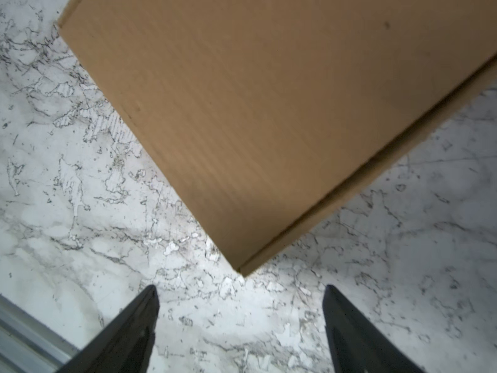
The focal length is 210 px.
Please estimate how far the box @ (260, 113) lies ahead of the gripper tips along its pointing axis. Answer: 24 millimeters
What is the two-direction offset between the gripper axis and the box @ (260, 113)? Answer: 6 millimeters right and 73 millimeters up
